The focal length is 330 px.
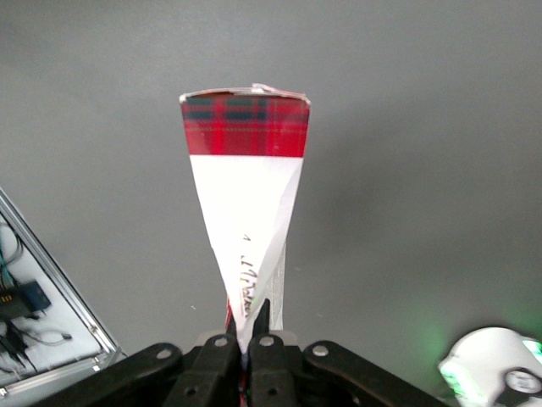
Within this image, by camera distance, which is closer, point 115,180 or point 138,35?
point 138,35

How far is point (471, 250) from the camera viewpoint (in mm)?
580

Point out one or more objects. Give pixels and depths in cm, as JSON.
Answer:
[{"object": "red cookie box", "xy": [247, 213], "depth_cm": 12.2}]

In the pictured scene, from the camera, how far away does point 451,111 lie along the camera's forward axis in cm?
49.3

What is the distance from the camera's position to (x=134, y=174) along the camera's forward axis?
0.523 meters

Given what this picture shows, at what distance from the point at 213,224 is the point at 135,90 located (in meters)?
0.436

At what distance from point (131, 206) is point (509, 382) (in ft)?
2.285

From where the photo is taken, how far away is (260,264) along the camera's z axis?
0.123 metres

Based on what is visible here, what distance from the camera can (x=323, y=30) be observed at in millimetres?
452

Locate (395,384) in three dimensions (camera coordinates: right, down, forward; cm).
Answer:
(3.4, 5.0, 9.2)

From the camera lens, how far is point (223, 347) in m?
0.113

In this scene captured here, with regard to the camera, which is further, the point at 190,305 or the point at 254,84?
the point at 190,305

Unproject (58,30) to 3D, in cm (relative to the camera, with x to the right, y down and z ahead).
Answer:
(-29.4, -24.3, 44.9)

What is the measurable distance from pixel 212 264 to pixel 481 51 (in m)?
0.529

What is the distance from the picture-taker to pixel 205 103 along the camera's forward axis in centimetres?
11.9

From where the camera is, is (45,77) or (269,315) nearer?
(269,315)

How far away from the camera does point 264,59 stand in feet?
1.526

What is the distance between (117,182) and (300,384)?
0.504 meters
